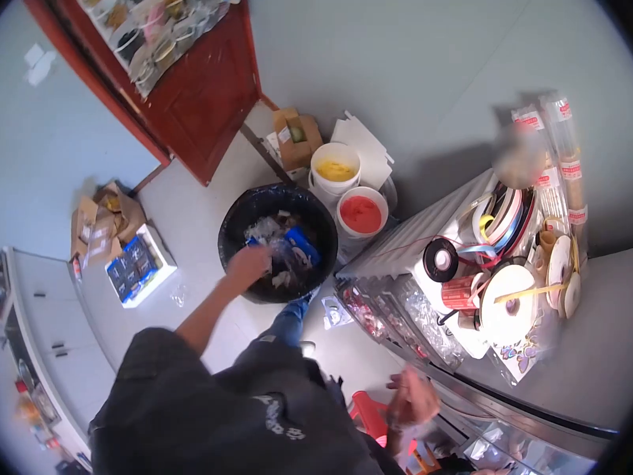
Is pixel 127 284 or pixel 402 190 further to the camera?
pixel 127 284

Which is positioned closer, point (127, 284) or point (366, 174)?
point (366, 174)

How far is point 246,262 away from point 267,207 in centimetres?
64.4

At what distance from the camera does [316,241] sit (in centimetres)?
111.2

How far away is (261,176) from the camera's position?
1651 millimetres

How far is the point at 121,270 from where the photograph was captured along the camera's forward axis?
1218 mm

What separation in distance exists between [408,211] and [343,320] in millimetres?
604

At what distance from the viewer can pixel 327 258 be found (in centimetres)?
104.0

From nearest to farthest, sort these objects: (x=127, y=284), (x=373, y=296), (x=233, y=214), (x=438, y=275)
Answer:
(x=438, y=275)
(x=373, y=296)
(x=233, y=214)
(x=127, y=284)

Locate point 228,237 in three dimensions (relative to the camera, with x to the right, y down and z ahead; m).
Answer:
(-0.386, -0.001, 1.023)

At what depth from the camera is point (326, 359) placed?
4.701ft

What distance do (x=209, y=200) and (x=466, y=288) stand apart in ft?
5.137

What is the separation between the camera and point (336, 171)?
1.196 metres

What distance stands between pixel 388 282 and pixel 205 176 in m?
1.353

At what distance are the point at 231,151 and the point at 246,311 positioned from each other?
43.71 inches

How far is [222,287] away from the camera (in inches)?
18.28

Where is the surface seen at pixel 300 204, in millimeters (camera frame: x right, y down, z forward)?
(-72, -147, 1086)

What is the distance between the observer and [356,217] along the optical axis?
1.146 metres

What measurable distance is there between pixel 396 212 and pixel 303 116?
793mm

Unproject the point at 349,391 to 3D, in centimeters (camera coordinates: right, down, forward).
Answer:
(23.6, 104.2, 140.1)

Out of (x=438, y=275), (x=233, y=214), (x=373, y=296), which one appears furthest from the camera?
(x=233, y=214)

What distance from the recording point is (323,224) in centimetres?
104.4
